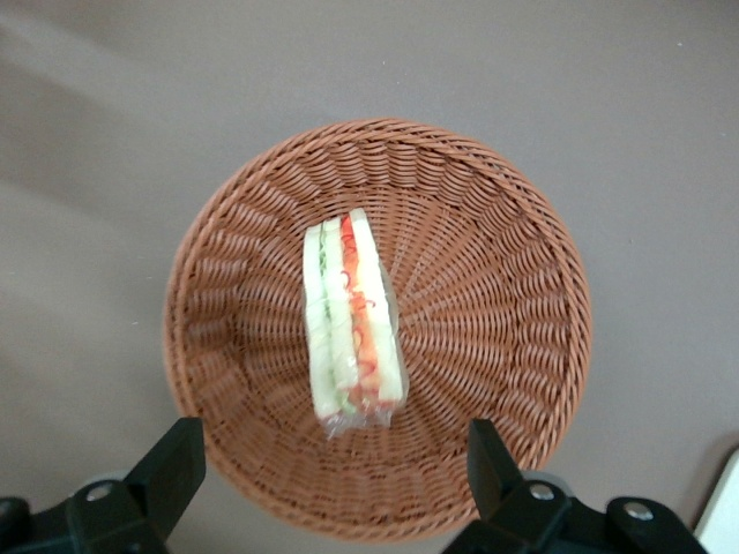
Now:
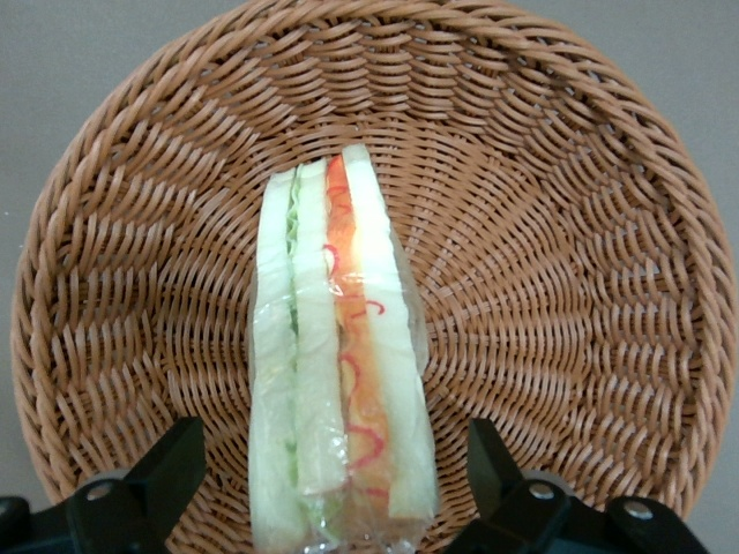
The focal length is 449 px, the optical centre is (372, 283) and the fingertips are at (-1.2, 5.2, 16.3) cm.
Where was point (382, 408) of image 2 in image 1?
[374, 351]
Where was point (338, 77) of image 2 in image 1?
[345, 169]
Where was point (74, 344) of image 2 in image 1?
[195, 335]
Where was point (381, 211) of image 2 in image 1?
[373, 251]
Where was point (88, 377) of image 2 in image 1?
[202, 355]
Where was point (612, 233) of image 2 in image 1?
[520, 254]
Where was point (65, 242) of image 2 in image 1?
[192, 275]
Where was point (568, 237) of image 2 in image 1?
[496, 256]
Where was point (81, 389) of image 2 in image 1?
[199, 362]
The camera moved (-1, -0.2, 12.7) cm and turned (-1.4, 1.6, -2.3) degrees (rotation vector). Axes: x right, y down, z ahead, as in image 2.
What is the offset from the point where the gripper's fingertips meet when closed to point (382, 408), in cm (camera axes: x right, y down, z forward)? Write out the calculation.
In image 1: (374, 351)
Lens distortion: small
Without the rotation = (374, 351) rotated by (1.4, -1.6, 2.3) degrees = (359, 340)
Disparity in y = 340 - 408 = -68 px
Pixels from centre = 340 - 283 = 57 px
Depth = (focal length × move down - pixels from centre × move ahead) / disparity = (449 × (-0.2) - 57 × 12.7) / (-68) = (-89.8 - 723.9) / (-68) = -813.7 / (-68) = 12.0 cm
Right of the camera = (x - centre x) × depth / focal length = (382 - 372) × 12.0 / 449 = 0.3 cm
Down from the camera = (y - centre y) × depth / focal length = (408 - 283) × 12.0 / 449 = 3.3 cm
From the fingertips = (right, down, depth) - fingertips = (0.3, 3.3, 12.0) - (-1.2, 5.2, 16.3) = (1.5, -1.9, -4.3) cm
Between the fingers? no
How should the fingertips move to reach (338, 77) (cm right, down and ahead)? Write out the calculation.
In image 1: (345, 169)
Lens distortion: small
Without the rotation = (345, 169) rotated by (1.4, -1.6, 2.3) degrees = (337, 156)
Disparity in y = 156 - 77 = 79 px
Pixels from centre = 156 - 283 = -127 px
Depth = (focal length × move down - pixels from centre × move ahead) / disparity = (449 × (-0.2) - (-127) × 12.7) / 79 = (-89.8 - (-1612.9)) / 79 = 1523.1 / 79 = 19.3 cm
Right of the camera = (x - centre x) × depth / focal length = (338 - 372) × 19.3 / 449 = -1.5 cm
Down from the camera = (y - centre y) × depth / focal length = (77 - 283) × 19.3 / 449 = -8.9 cm
From the fingertips = (right, down, depth) - fingertips = (-1.5, -8.9, 19.3) - (-1.2, 5.2, 16.3) = (-0.3, -14.1, 3.0) cm
Between the fingers? no
